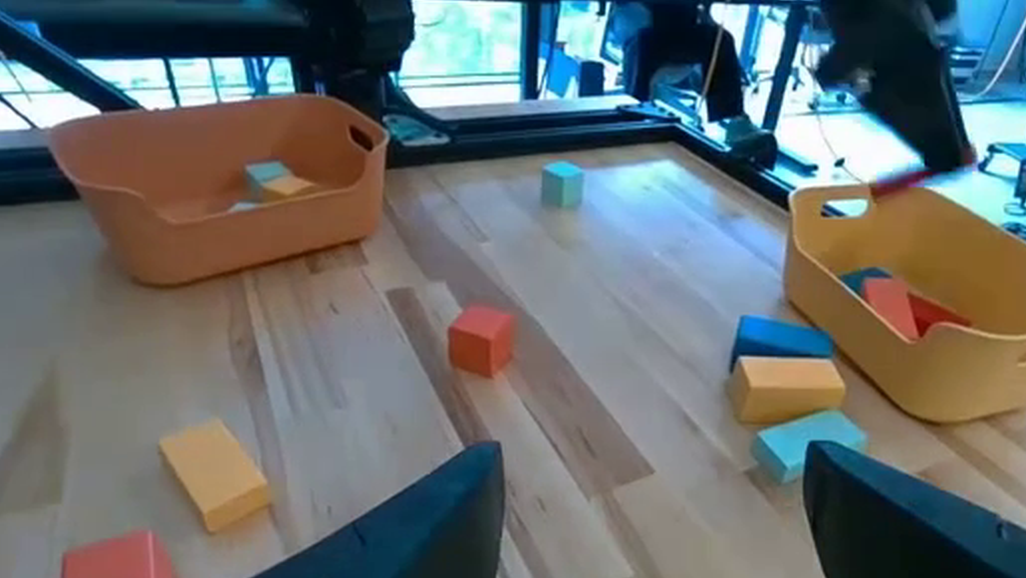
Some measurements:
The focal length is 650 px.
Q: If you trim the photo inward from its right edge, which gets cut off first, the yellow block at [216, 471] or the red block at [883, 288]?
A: the red block
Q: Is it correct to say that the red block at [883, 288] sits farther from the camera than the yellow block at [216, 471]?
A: yes
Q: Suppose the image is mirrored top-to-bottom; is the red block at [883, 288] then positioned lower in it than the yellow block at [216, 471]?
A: yes
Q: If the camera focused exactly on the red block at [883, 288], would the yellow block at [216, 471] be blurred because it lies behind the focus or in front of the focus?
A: in front of the focus
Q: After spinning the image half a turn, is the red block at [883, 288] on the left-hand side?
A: yes
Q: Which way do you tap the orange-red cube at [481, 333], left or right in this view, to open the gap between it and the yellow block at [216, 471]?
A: right
